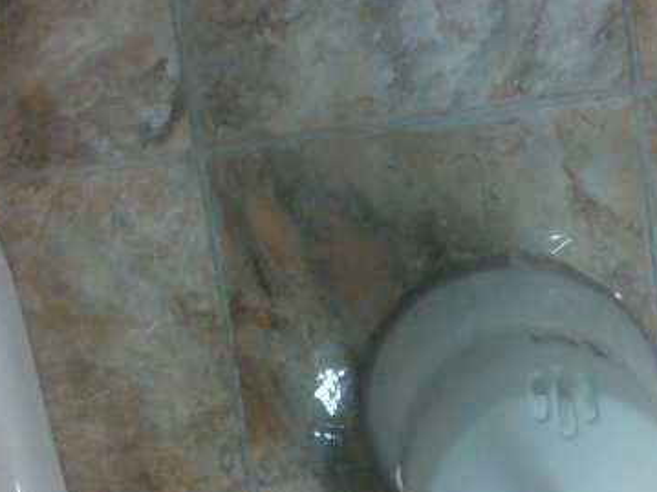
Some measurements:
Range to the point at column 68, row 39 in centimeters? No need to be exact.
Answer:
42
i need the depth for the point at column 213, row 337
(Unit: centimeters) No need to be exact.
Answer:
42
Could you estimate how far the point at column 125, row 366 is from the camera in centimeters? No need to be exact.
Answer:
43
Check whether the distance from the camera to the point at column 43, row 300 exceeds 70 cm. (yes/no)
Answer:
no
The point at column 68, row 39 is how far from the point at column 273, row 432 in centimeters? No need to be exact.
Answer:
16
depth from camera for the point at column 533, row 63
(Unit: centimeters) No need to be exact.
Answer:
41
